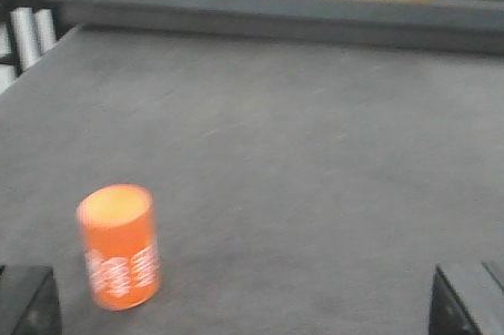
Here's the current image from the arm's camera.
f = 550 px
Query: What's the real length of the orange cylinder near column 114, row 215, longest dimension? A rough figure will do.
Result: Approx. 9 centimetres
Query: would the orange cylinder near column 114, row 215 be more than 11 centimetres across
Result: No
